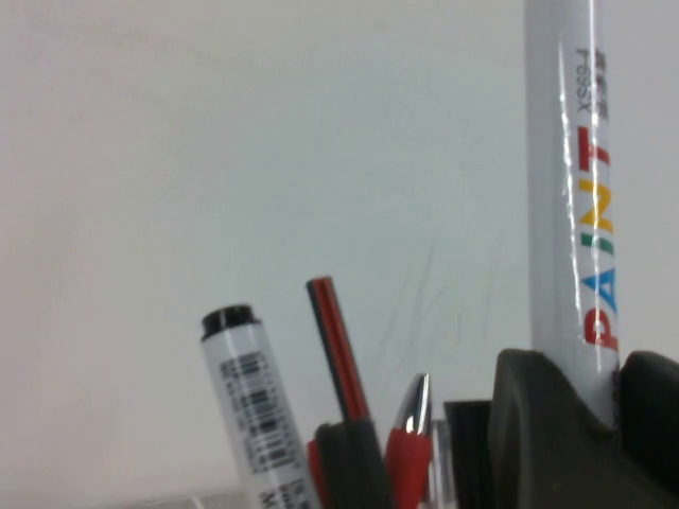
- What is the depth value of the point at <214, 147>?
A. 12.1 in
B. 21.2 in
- A.
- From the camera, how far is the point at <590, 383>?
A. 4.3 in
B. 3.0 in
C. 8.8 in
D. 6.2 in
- A.
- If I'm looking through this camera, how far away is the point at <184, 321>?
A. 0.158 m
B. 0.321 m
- B.
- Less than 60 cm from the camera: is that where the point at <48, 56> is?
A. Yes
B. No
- A.
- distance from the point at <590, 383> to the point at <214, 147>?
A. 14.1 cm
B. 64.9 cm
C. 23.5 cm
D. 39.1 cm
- C.
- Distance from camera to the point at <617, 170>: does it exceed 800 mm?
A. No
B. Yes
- A.
